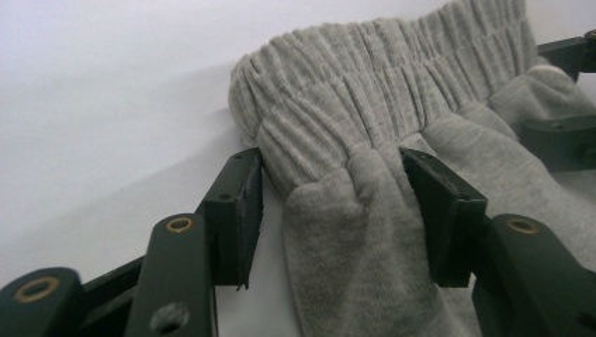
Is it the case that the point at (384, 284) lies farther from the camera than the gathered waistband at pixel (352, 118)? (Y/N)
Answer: N
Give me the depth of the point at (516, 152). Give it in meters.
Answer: 0.102 meters
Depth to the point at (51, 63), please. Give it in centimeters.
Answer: 11.3 centimeters
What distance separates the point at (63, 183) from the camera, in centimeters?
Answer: 9.7 centimeters
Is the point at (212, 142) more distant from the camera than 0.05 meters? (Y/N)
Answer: Y
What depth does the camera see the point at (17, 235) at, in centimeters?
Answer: 8.8 centimeters
